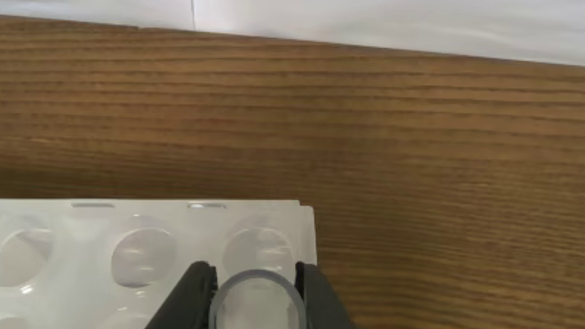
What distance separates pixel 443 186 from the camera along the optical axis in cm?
24.5

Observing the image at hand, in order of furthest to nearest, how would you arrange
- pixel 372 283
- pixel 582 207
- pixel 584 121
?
pixel 584 121
pixel 582 207
pixel 372 283

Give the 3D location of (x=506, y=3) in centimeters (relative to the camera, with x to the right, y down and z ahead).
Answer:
(11.4, -8.7, 25.9)

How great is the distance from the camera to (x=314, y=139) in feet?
0.829

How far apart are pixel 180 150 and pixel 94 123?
0.163ft

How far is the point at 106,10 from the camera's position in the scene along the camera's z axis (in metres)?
0.275

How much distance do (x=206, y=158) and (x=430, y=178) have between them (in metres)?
0.115

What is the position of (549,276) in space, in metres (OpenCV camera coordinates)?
(0.117, 0.051, 0.227)

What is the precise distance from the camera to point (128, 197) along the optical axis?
227mm

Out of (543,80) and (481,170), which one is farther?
(543,80)

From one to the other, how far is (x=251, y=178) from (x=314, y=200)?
0.033m

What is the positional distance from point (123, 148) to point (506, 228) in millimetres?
194

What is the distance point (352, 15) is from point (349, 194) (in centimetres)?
10.5

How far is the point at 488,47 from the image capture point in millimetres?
284

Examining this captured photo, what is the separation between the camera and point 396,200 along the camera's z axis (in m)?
0.239

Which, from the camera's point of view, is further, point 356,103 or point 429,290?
point 356,103

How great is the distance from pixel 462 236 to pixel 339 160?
0.226 ft

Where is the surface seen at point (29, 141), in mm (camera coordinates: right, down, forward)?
(-139, -12, 238)

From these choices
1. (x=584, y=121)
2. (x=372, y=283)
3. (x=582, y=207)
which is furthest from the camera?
(x=584, y=121)

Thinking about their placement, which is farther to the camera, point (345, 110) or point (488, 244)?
point (345, 110)

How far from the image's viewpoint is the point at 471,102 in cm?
27.3

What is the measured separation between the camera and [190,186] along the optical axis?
23.3 cm

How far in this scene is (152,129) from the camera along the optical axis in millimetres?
247
